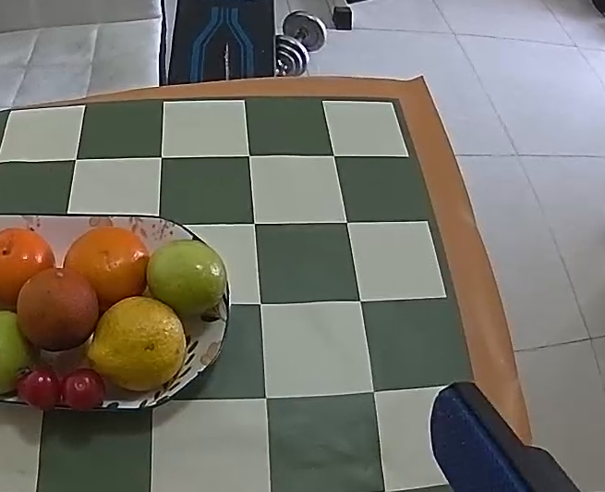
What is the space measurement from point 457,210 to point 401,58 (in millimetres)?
1422

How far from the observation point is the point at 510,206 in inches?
58.94

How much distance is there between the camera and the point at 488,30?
1.975m

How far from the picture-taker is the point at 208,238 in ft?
1.509

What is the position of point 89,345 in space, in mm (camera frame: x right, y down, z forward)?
(-135, 65, 343)

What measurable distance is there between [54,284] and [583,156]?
5.695 ft

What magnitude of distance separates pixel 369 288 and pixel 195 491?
20.7cm

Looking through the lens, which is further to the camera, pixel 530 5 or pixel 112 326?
pixel 530 5

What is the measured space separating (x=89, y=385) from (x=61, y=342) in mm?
32

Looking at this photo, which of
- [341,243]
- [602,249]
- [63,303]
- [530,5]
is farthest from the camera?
[530,5]

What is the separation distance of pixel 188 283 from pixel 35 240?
0.401 feet

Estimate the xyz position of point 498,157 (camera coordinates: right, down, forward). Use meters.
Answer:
(0.583, -0.250, 1.597)

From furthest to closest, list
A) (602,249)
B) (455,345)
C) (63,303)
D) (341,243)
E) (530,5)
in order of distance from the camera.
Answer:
(530,5)
(602,249)
(341,243)
(455,345)
(63,303)

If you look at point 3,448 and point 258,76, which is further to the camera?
point 258,76

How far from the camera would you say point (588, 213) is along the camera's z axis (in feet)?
5.032

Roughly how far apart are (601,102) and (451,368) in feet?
6.039

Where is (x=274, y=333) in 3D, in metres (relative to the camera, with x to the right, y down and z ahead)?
(-0.020, 0.065, 0.423)

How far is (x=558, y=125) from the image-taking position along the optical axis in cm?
172.4

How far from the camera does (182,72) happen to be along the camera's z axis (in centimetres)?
144.2

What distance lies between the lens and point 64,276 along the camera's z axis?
0.334 meters

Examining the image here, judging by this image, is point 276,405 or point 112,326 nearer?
point 112,326

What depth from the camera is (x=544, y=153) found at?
1.639 m

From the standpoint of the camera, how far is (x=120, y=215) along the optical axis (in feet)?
1.412
